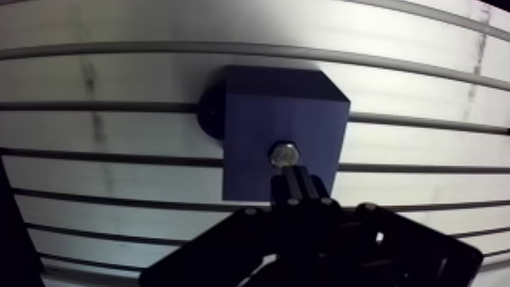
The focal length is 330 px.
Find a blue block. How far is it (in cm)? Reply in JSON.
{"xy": [256, 124], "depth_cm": 19.4}
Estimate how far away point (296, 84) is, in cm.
21.2
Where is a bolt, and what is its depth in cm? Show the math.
Position in the image: (284, 154)
Endpoints: (270, 155), (299, 155)
Apparent size = 299 − 270 = 29 px
Physical size ≈ 1.8 cm
Distance from the camera = focal length × physical size ÷ apparent size = 330 × 1.8 ÷ 29 = 20.5 cm
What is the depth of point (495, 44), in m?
0.231
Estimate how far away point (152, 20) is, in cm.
22.9
